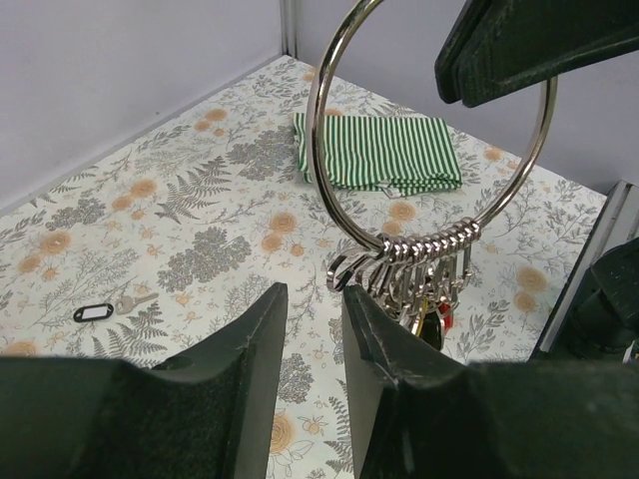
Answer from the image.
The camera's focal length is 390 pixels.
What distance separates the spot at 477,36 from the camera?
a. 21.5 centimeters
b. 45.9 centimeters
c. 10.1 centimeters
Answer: c
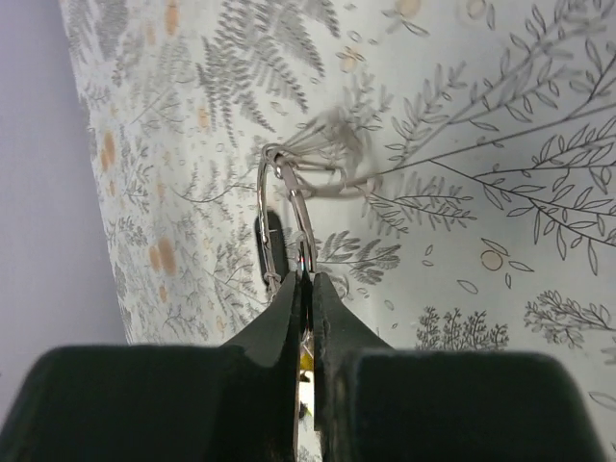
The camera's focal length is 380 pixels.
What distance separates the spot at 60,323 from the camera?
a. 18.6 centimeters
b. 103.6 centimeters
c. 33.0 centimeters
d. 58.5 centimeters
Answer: d
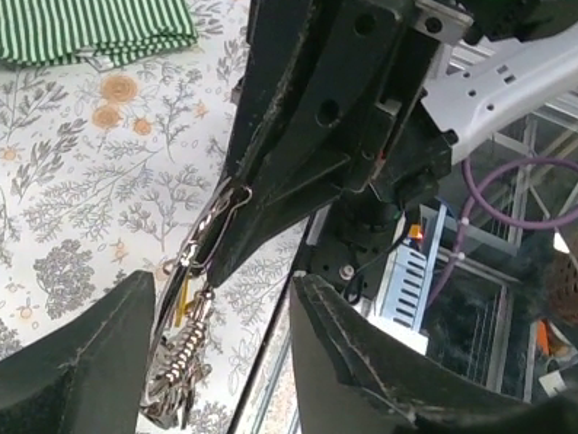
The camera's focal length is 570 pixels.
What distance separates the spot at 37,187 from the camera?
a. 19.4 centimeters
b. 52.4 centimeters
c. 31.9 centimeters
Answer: b
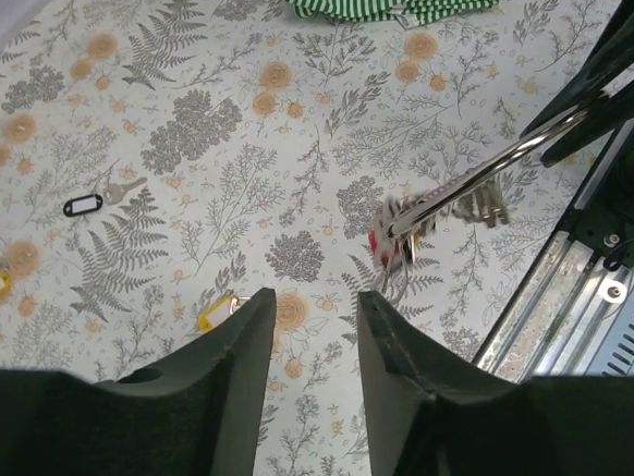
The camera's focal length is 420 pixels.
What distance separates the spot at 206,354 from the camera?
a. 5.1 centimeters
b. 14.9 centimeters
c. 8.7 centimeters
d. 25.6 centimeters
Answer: c
